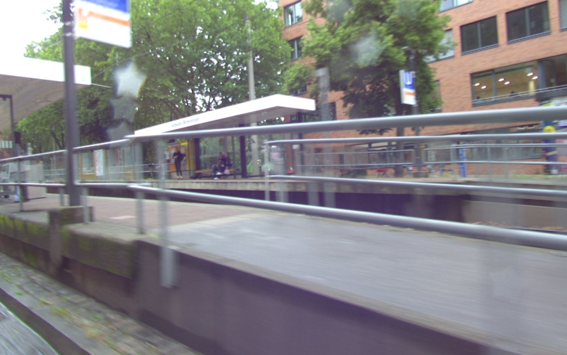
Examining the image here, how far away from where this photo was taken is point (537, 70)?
23.3 metres

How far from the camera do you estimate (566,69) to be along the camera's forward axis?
87.8 feet

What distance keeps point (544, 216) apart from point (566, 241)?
4.81 feet

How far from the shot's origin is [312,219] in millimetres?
11817

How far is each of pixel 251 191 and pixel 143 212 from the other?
10646 mm

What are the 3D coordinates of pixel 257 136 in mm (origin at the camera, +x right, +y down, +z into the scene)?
(-1743, -2649, 25762)

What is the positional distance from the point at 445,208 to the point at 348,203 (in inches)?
122

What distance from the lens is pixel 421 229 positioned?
9649mm

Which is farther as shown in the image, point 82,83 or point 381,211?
point 381,211

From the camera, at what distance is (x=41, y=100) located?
10.5 metres

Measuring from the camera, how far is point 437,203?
1082 cm

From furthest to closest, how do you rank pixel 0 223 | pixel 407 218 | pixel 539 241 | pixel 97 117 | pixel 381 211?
1. pixel 97 117
2. pixel 381 211
3. pixel 407 218
4. pixel 539 241
5. pixel 0 223

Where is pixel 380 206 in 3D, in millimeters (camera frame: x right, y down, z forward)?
(2998, 870, 11977)

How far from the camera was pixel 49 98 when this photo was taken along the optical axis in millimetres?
10281

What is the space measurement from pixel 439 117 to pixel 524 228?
20.4m

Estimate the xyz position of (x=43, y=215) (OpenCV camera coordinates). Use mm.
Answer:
(-3218, 490, 5106)

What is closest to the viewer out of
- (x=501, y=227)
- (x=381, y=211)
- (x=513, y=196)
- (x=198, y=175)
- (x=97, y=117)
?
(x=501, y=227)

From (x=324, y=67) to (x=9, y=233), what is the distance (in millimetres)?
5324

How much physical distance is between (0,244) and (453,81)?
26.8 meters

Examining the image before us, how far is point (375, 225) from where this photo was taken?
10340 millimetres

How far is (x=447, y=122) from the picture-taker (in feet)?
87.9

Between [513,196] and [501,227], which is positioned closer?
[501,227]

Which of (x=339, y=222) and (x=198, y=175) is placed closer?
(x=339, y=222)
